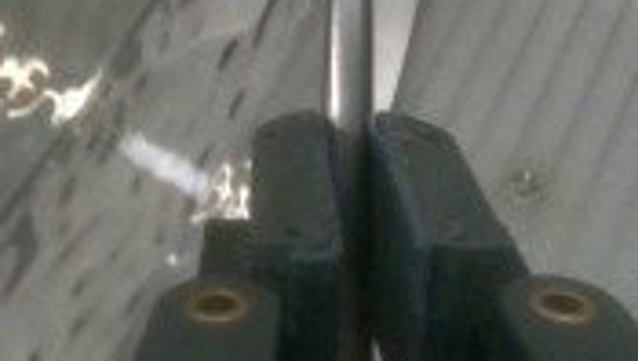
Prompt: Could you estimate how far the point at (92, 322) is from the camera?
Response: 20.9 centimetres

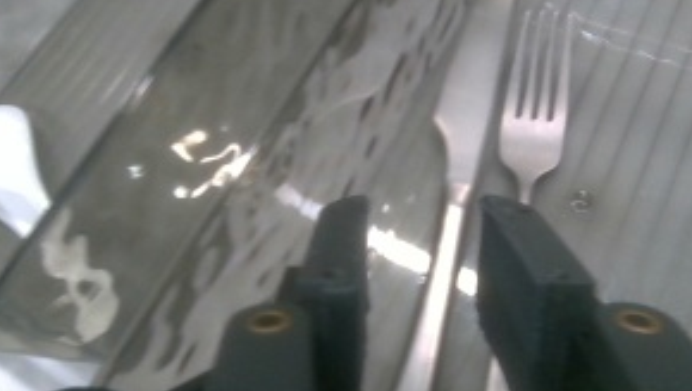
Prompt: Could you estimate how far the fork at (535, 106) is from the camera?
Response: 19.8 centimetres

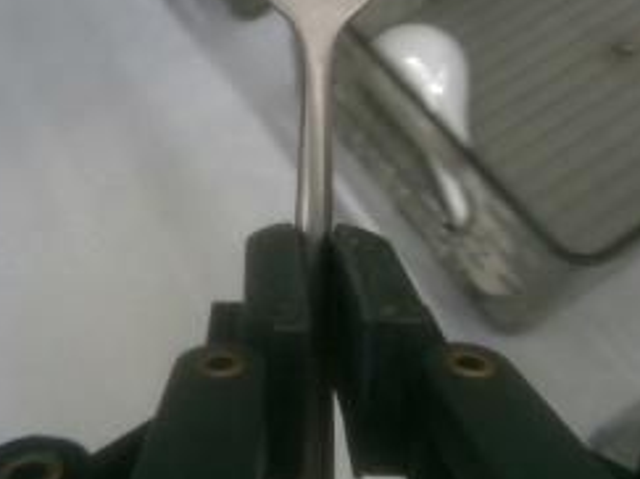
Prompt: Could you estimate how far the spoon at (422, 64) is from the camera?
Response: 24.5 centimetres

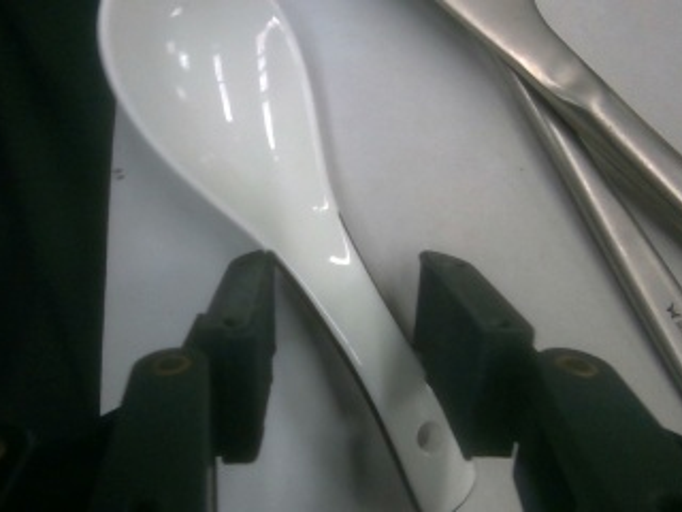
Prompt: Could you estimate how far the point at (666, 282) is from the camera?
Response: 11.6 centimetres

